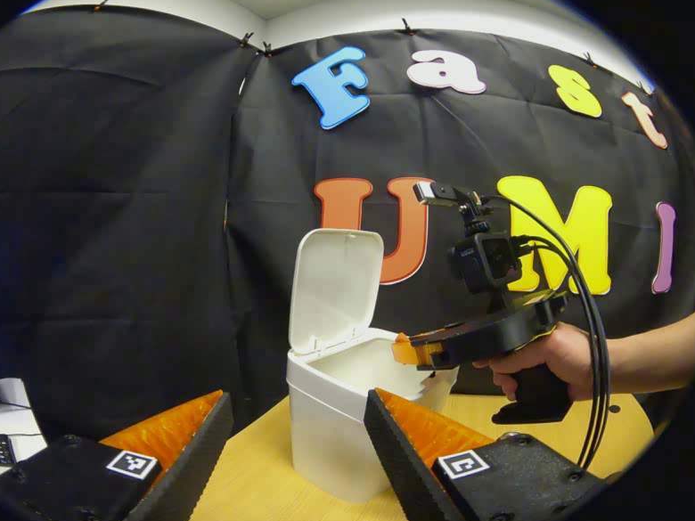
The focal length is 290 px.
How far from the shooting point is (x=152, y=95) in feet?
1.658

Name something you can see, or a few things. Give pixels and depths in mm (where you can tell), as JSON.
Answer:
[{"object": "white desktop bin", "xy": [326, 431], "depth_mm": 298}, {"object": "wooden table", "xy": [273, 519]}]

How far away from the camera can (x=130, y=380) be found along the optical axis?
1.617ft

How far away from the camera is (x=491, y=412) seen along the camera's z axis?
0.556m

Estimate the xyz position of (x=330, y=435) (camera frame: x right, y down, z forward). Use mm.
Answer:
(-13, 247, 294)

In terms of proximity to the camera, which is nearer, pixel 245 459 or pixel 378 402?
pixel 378 402

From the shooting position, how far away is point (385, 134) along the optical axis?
2.248ft

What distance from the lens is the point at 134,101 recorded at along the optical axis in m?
0.468

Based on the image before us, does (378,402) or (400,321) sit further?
(400,321)

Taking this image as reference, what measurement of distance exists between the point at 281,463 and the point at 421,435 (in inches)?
19.04

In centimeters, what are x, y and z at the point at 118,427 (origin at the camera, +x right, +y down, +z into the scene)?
(-57.7, 49.4, 43.1)

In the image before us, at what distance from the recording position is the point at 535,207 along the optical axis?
0.560 metres

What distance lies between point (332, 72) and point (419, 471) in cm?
99.6

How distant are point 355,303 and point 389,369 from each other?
0.148 m

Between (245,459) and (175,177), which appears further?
(175,177)

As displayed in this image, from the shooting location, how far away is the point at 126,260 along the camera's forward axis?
20.33 inches

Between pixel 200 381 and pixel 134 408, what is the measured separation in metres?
0.221

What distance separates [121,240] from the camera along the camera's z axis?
1.653 ft
